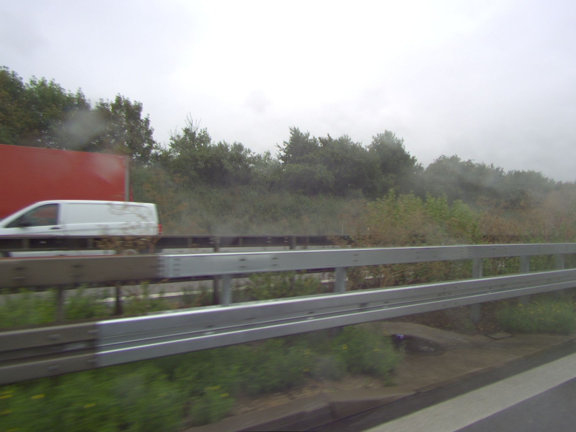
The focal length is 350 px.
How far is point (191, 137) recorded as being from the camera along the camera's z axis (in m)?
34.1

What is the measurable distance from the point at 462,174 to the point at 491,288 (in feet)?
158

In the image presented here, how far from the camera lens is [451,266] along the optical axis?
665 cm

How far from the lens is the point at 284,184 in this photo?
35.5 m

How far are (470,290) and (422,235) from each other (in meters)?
2.46

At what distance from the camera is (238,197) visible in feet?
97.1

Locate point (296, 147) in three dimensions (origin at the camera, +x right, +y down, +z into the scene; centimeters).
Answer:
(102, -769, 4111)

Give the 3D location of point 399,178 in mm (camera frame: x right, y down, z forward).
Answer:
(13287, -4316, 42498)

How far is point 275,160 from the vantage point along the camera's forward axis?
33.5 metres

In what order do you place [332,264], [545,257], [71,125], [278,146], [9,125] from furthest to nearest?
[278,146] > [71,125] > [9,125] > [545,257] > [332,264]

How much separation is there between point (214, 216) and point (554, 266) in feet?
30.1

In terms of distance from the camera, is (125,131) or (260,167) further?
(260,167)

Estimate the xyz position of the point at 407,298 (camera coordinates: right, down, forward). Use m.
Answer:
(1.35, 0.90, 4.04)

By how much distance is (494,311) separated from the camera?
17.5ft

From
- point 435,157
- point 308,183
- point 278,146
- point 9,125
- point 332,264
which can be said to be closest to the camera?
point 332,264

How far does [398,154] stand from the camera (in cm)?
4425

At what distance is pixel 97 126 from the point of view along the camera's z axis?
1059 inches

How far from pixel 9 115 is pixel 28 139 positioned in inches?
85.5

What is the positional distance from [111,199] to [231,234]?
1021 cm

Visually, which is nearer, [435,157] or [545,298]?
[545,298]

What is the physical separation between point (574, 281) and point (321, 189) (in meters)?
31.2

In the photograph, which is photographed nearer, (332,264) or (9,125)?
(332,264)

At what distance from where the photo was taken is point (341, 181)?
39993mm
